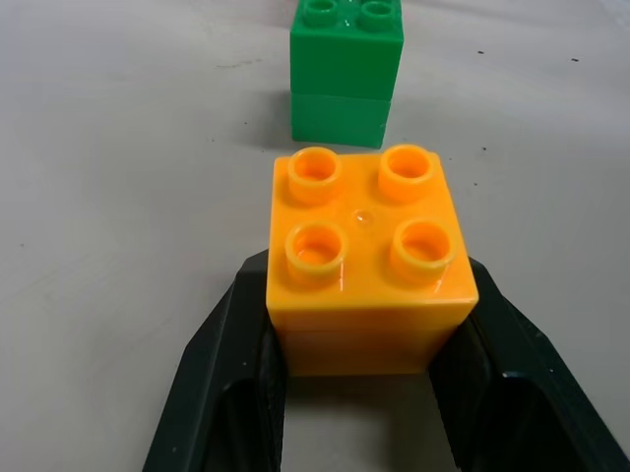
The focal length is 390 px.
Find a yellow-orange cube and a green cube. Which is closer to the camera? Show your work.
Yellow-orange cube: pixel (370, 282), depth ~ 6.4 cm
Green cube: pixel (346, 41), depth ~ 10.7 cm
Depths: 6.4 < 10.7
Answer: yellow-orange cube
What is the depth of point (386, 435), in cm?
7.5
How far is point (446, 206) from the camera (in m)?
0.073
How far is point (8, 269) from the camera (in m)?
0.103
